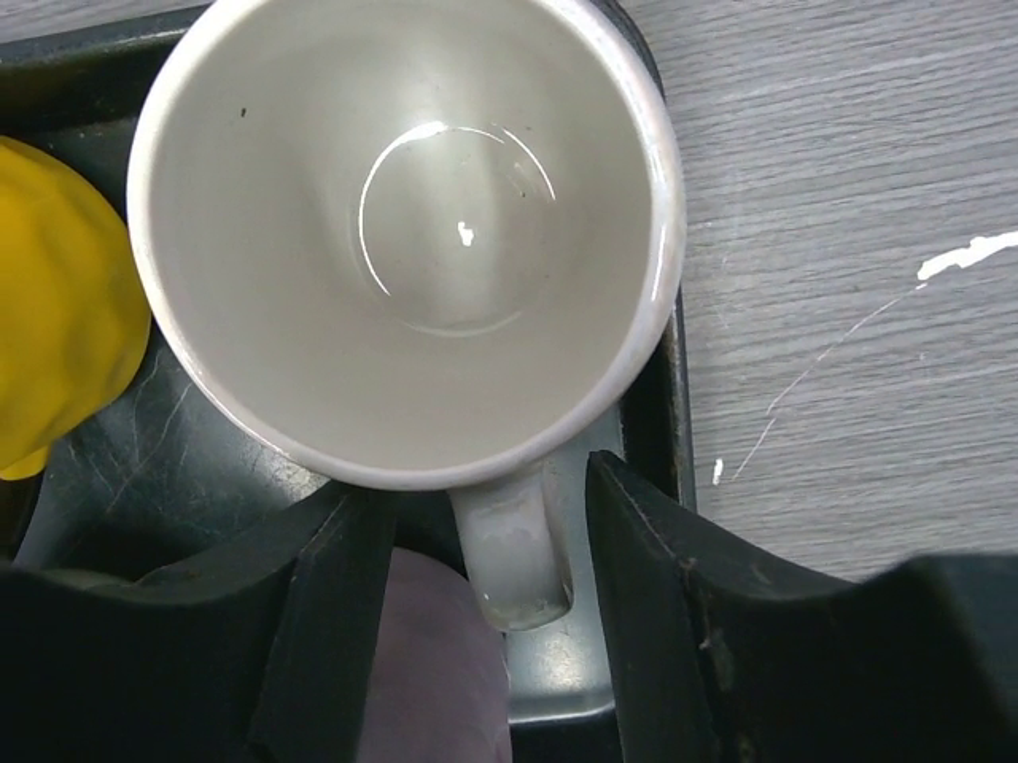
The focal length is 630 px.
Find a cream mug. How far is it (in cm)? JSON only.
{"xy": [407, 218], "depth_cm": 15.3}
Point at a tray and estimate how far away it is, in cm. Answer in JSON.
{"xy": [156, 477], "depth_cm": 19.5}
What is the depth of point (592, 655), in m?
0.209
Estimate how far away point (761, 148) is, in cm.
16.3
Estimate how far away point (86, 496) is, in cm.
19.7
